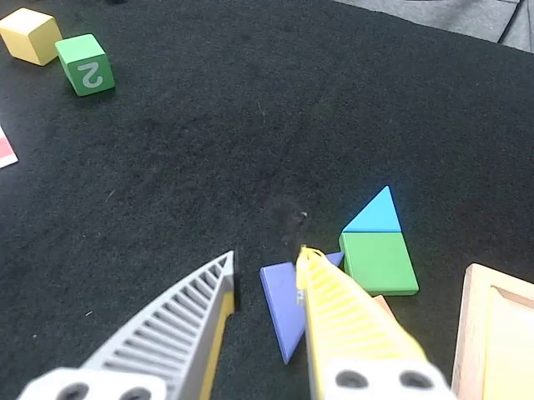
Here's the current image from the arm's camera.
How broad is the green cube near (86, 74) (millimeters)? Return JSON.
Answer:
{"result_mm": 29}
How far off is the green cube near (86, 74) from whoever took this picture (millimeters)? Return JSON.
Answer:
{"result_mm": 262}
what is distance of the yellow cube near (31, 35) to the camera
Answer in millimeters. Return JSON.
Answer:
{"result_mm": 266}
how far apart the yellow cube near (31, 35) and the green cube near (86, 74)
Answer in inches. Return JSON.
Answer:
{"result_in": 2.0}
